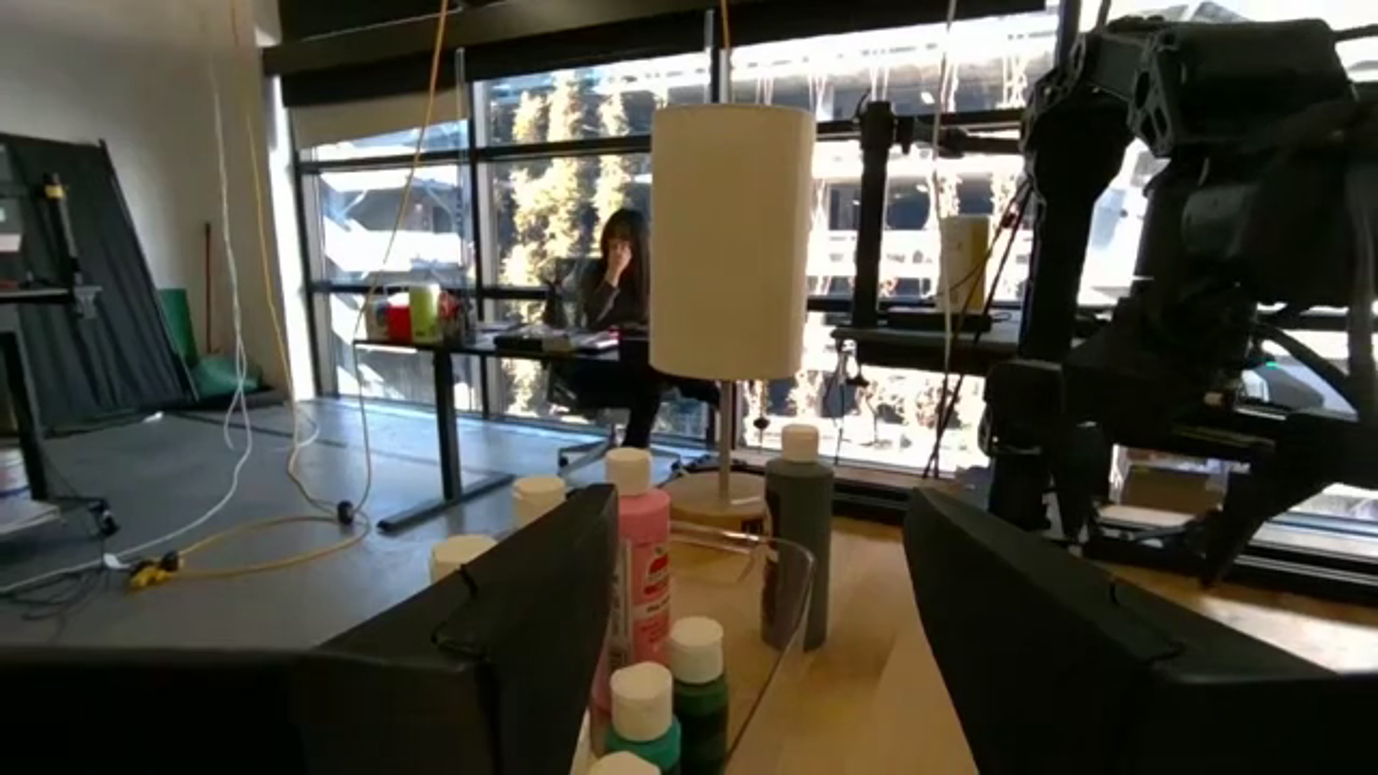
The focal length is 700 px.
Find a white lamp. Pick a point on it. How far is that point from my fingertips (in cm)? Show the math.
Where the fingertips would meet: pixel (760, 516), depth ≈ 11.0 cm
White lamp: pixel (728, 149), depth ≈ 60.8 cm
Forward = object depth - fingertip depth = 60.8 - 11.0 = 49.8 cm
Right of the fingertips ≈ 1.9 cm
Down from the fingertips ≈ -23.3 cm
Distance = √(forward² + right² + down²) = √(49.8² + 1.9² + (-23.3)²) = 55.0 cm
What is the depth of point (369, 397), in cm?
449.6
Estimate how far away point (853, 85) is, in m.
3.210
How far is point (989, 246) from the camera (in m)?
1.416
